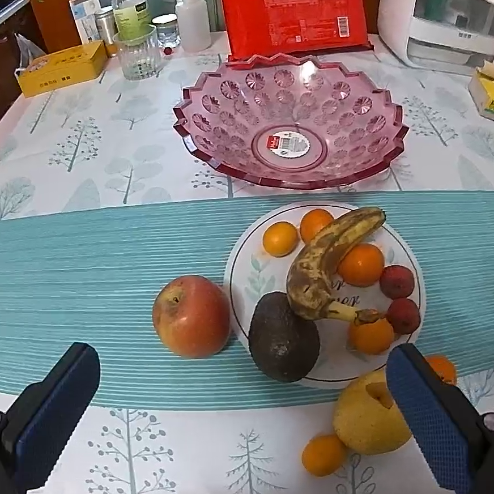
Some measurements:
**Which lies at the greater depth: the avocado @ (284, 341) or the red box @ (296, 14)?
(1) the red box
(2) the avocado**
(1) the red box

